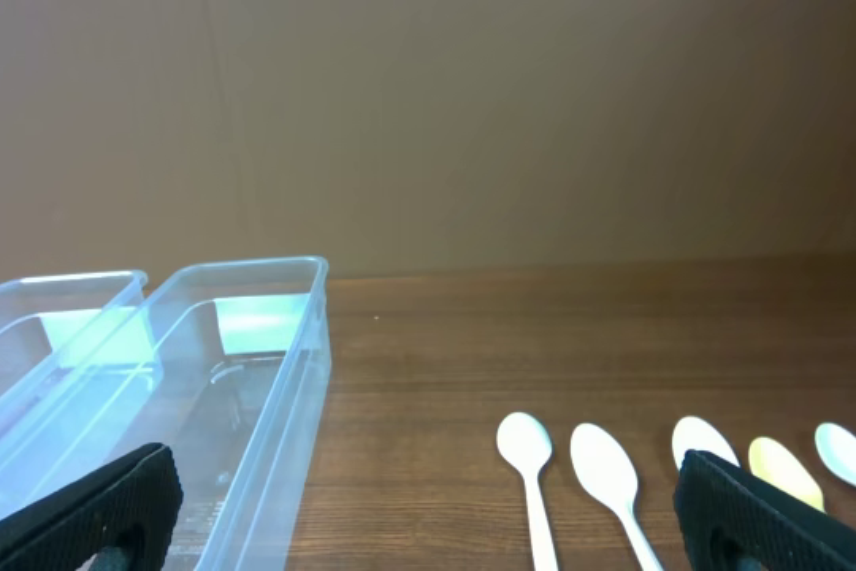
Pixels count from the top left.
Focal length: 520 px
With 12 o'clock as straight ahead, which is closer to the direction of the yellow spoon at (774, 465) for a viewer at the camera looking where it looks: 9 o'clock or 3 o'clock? 3 o'clock
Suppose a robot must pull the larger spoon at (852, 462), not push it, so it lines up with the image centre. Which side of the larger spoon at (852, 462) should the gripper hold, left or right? left
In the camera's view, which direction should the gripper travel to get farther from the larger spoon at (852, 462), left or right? left
